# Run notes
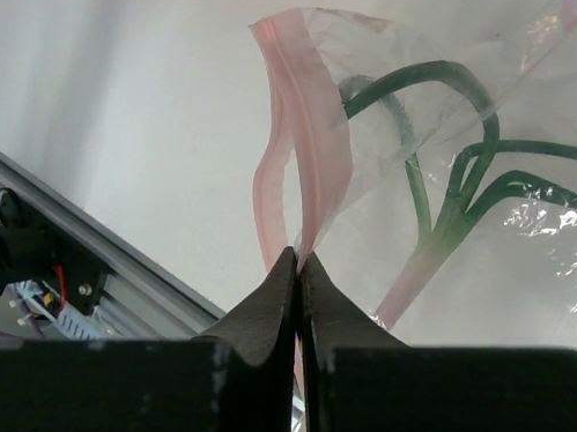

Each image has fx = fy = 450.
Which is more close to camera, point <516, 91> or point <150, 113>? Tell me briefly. Out of point <516, 91> and point <150, 113>, closest to the camera is point <516, 91>.
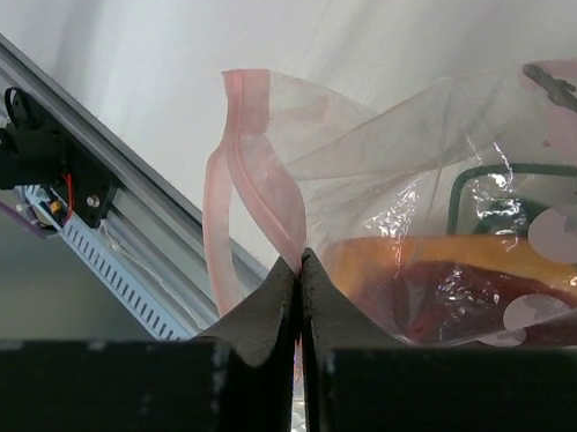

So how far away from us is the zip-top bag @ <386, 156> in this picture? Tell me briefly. Relative to the camera, the zip-top bag @ <386, 156> sits at a depth of 14 inches.
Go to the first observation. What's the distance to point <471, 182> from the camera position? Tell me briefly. Point <471, 182> has a depth from the camera of 13 inches.
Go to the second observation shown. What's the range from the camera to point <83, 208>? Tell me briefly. The depth of point <83, 208> is 20 inches.
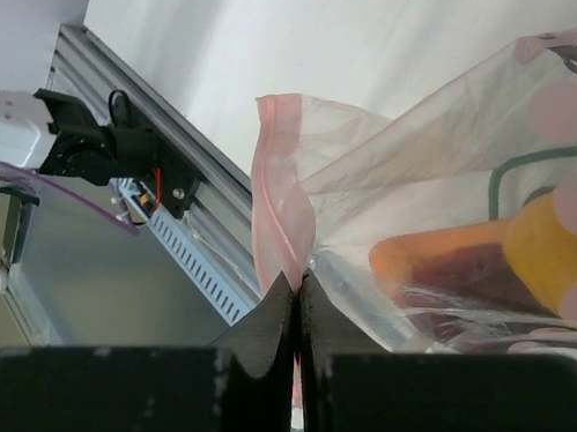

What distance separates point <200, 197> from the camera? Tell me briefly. Point <200, 197> appears at a camera distance of 21 inches.
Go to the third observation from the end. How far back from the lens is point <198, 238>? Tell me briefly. Point <198, 238> appears at a camera distance of 19 inches.
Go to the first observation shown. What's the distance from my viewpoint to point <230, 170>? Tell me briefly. Point <230, 170> lies at roughly 18 inches from the camera.
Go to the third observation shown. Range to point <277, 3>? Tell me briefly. Relative to the camera, point <277, 3> sits at a depth of 18 inches.
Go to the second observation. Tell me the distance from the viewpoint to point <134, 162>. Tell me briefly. Looking through the camera, point <134, 162> is about 19 inches away.
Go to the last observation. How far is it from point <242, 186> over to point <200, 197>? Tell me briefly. Point <242, 186> and point <200, 197> sit about 3 inches from each other.
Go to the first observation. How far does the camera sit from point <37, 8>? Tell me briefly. Looking through the camera, point <37, 8> is about 21 inches away.
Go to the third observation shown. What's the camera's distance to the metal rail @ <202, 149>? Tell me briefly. In camera coordinates, the metal rail @ <202, 149> has a depth of 21 inches.
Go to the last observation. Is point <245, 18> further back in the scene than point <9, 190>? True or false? False.
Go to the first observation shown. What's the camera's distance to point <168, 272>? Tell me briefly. The estimated depth of point <168, 272> from the camera is 20 inches.
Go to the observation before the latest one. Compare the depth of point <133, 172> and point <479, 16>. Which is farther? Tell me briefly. Of point <133, 172> and point <479, 16>, the one with the larger depth is point <133, 172>.
